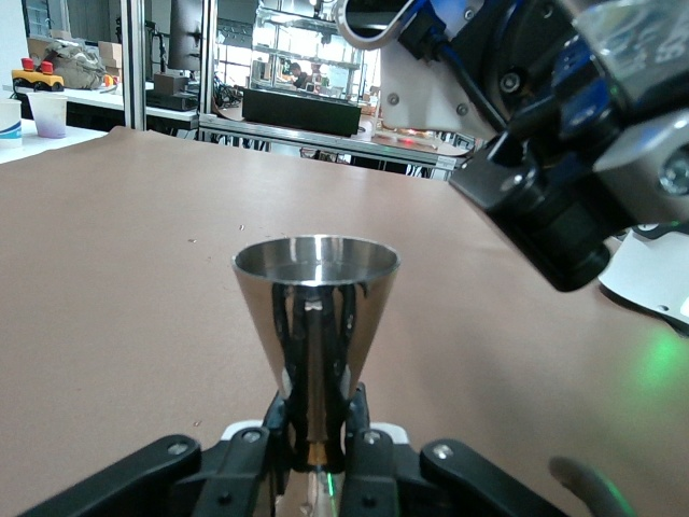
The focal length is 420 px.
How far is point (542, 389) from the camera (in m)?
0.364
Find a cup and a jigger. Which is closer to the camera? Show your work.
Cup: at (48, 107), depth ≈ 92.8 cm
Jigger: at (314, 290), depth ≈ 9.7 cm
Depths: 9.7 < 92.8
Closer: jigger
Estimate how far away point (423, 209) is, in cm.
86.2
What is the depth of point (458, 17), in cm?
20.9
